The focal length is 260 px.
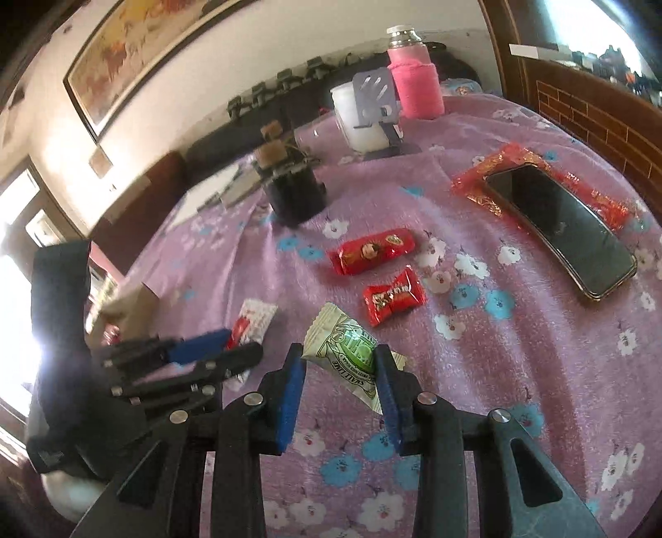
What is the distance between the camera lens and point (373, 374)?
0.11 meters

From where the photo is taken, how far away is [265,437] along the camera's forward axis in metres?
0.06

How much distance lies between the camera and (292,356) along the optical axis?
10.7 cm

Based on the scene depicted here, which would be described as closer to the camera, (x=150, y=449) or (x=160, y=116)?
(x=150, y=449)

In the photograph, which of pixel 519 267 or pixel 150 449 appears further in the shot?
pixel 519 267

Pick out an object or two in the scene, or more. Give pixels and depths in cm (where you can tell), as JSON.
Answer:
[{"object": "pink flask", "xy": [414, 79], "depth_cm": 29.7}, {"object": "cream-and-green snack packet", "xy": [344, 344], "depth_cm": 11.5}, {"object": "red wrapper", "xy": [470, 181], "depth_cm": 20.6}, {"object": "phone", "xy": [559, 224]}]

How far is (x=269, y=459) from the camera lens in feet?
0.42

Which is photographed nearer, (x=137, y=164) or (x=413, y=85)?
(x=413, y=85)

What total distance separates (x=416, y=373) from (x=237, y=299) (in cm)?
17.7

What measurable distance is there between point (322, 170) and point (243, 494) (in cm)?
35.9

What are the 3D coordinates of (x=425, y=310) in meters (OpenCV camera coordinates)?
(0.056, 0.016, 0.154)

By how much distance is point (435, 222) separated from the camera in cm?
19.3

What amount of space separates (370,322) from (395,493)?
0.11 metres

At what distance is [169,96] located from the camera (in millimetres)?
1130

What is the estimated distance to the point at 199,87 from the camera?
1.13m

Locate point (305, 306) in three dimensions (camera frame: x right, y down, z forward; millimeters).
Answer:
(-25, 17, 196)

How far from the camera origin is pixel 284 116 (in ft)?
3.81

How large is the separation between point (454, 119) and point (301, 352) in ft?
1.34
